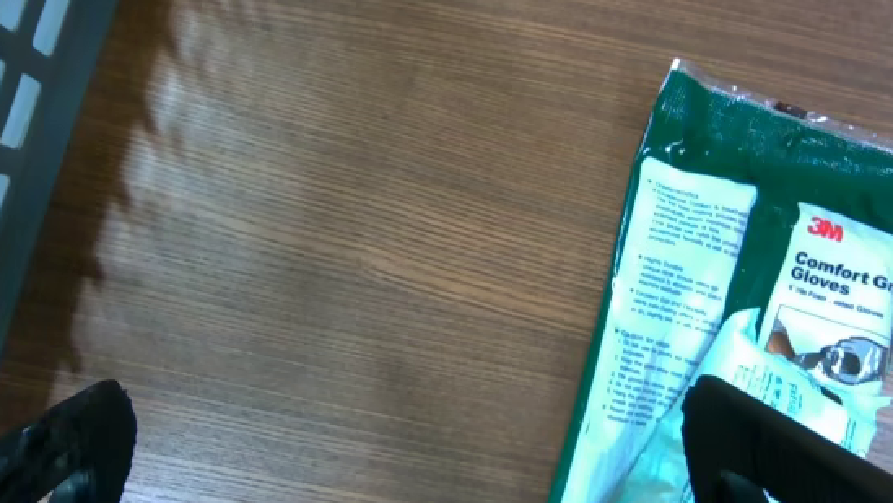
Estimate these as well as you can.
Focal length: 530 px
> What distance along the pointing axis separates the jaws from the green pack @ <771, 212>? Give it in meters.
0.139 meters forward.
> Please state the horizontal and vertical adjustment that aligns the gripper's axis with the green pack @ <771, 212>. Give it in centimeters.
In the gripper's frame, pointing the fingers straight at the green pack @ <771, 212> calls for a shift of 16.2 centimeters to the right and 2.5 centimeters down.
